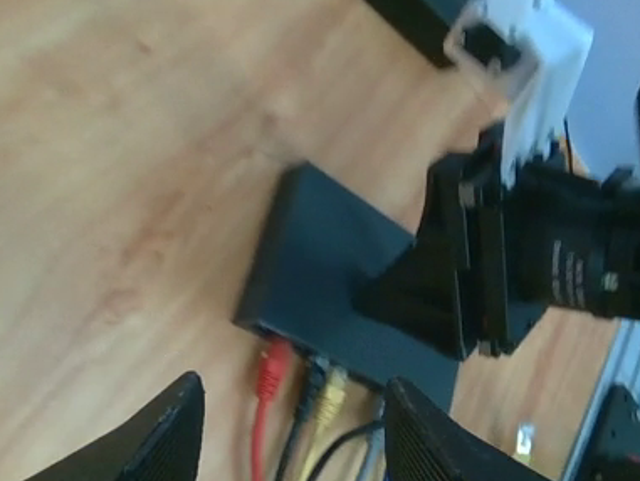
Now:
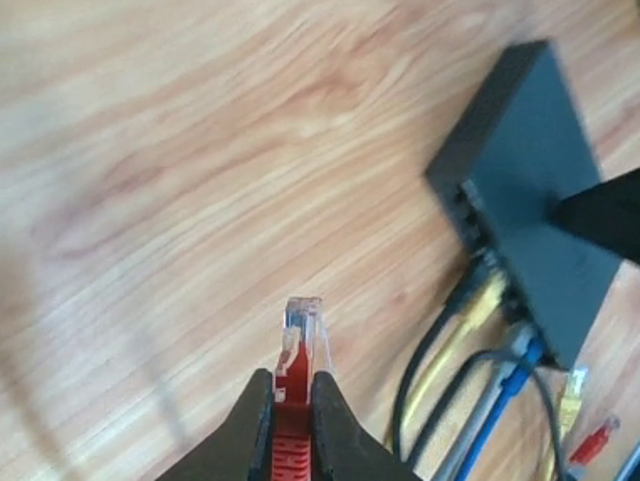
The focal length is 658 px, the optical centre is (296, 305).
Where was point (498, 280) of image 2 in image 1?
[336, 375]
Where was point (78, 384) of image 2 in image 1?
out of view
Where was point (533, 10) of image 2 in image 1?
[299, 126]
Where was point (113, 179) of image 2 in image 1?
out of view
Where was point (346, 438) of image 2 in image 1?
on the gripper
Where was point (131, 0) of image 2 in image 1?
out of view
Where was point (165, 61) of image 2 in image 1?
out of view
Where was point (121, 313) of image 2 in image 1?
out of view
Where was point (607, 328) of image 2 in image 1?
hidden
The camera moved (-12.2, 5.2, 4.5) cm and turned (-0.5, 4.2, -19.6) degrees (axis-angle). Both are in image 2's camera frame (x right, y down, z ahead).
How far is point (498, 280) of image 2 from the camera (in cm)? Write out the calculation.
Match in image 1: (336, 375)
Lens distortion: small
With the camera's turn undone = (336, 375) rotated by (0.5, -4.2, 19.6) degrees = (264, 370)
Parallax in x = 264 - 498 = -234 px
Pixels from centre = 264 - 296 = -32 px
Depth = (focal length * move right - pixels from centre * move ahead) / parallax = (658 * (-12.2) - (-32) * 4.5) / (-234) = (-8027.6 - (-144)) / (-234) = -7883.6 / (-234) = 33.7 cm
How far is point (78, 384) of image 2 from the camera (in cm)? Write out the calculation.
Match in image 1: out of view, so can't triangulate
Depth: about 21.1 cm
